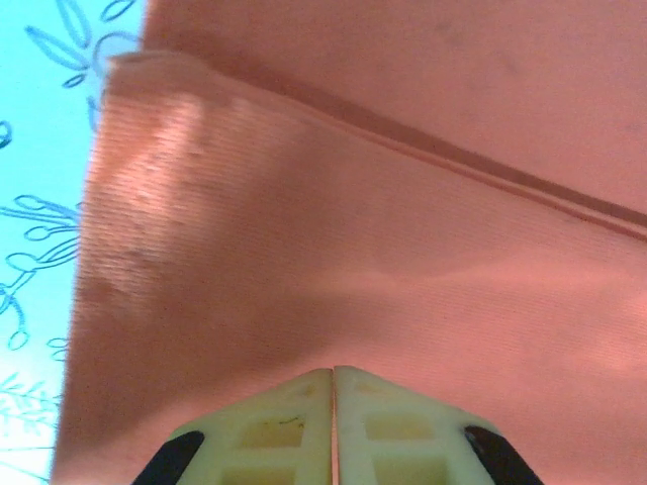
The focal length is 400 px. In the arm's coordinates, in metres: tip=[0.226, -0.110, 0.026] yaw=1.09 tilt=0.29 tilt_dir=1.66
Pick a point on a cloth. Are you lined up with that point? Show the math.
Cloth: at (270, 239)
Spot straight below the gripper: (321, 354)
Gap right in the image ~ -0.012 m
Gap up in the image ~ 0.033 m
Image right, in the arm's axes = (cos(yaw), sin(yaw)) = (cos(1.09), sin(1.09)) = (0.462, 0.887)
Image up, in the arm's axes = (-sin(yaw), cos(yaw)) = (-0.887, 0.462)
Move = gap right * image right + gap up * image up = -0.012 * (0.462, 0.887) + 0.033 * (-0.887, 0.462) = (-0.035, 0.005) m
New position = tip + move = (0.226, -0.110) + (-0.035, 0.005) = (0.191, -0.105) m
Distance to move = sqrt((-0.035)**2 + 0.005**2) = 0.035 m
Lined up (within 0.02 m)? 0.035 >= 0.02, so no
